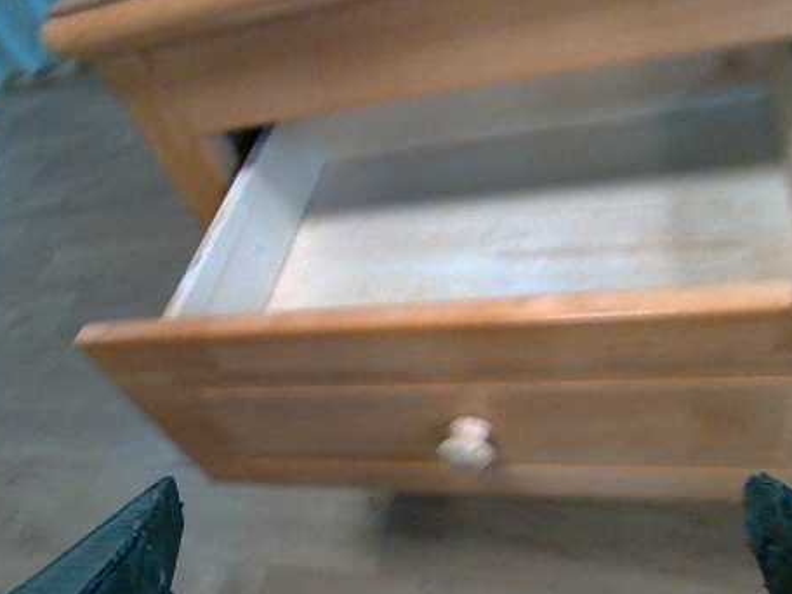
The axial distance from the jaws to the drawer at pixel (627, 268) is 0.293 m.
Relative to the end effector, the drawer at pixel (627, 268) falls on the right.
